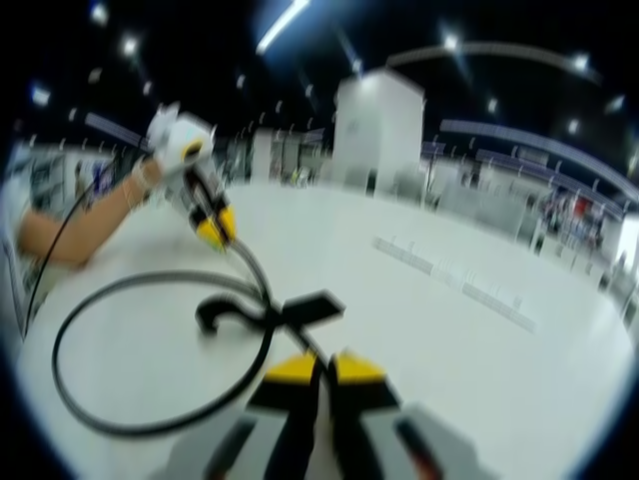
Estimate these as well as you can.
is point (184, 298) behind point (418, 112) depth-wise No
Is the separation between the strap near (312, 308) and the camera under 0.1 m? No
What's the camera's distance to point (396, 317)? 0.174 m
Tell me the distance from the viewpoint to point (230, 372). 0.109 m
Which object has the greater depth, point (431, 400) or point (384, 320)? Point (384, 320)
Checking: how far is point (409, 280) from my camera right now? 0.238 m
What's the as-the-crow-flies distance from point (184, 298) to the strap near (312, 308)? 0.125 m
